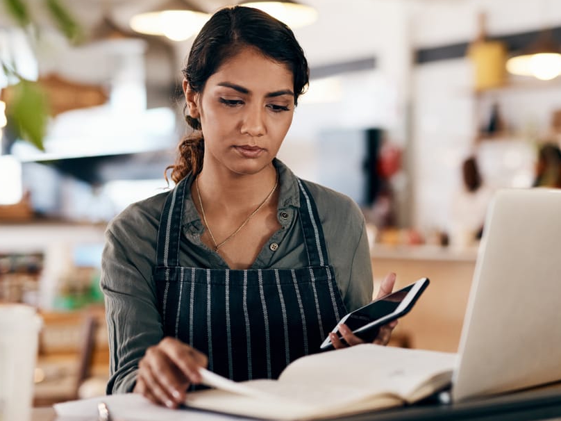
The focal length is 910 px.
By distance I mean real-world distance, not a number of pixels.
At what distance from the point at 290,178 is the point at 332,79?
8.34m

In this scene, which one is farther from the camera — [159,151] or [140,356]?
[159,151]

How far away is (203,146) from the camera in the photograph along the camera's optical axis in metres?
2.13

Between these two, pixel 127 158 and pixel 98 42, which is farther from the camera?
pixel 127 158

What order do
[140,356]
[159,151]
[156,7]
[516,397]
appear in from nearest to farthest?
1. [516,397]
2. [140,356]
3. [156,7]
4. [159,151]

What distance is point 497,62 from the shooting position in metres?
8.48

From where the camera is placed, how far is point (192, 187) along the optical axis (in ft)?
6.61

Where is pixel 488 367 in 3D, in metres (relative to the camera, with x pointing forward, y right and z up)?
(1.19, 0.27, -0.21)

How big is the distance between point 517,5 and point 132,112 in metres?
4.27

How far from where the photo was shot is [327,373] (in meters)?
1.27

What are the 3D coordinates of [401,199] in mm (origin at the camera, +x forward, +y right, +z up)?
(9604, 1284, 121)

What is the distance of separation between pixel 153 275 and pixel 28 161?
321 inches

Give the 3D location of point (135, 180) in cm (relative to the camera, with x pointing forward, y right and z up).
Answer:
(988, -158, 33)

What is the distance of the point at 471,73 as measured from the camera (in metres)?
8.99

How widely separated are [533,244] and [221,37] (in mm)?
924

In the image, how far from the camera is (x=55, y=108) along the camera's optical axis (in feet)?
25.4

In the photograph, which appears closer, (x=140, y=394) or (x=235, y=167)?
(x=140, y=394)

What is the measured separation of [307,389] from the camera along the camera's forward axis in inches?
46.9

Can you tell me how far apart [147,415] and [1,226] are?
780 cm

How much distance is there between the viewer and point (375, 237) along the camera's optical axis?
8.06 metres

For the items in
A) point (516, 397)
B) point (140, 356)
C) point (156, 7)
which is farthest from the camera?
point (156, 7)

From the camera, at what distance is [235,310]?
72.8 inches

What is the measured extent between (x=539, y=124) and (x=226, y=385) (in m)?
7.74
